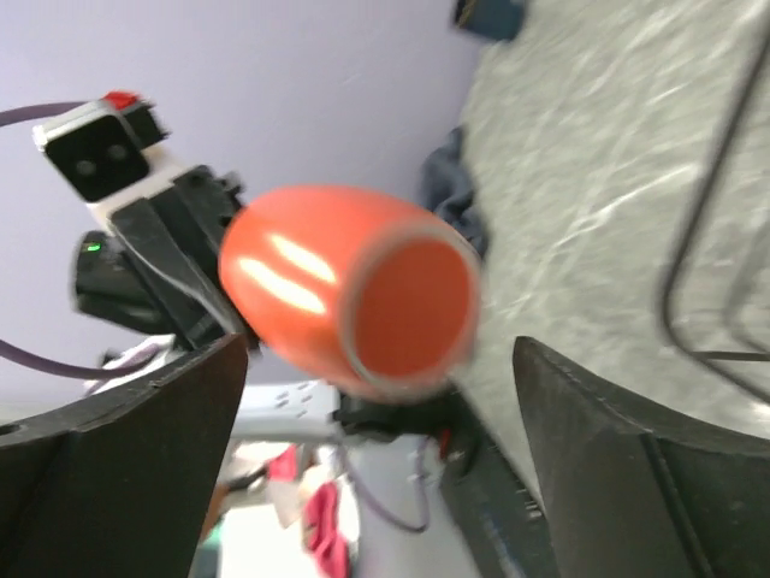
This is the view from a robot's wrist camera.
am I lined up on the orange mug located at 349,277 to within 4 cm
=> Yes.
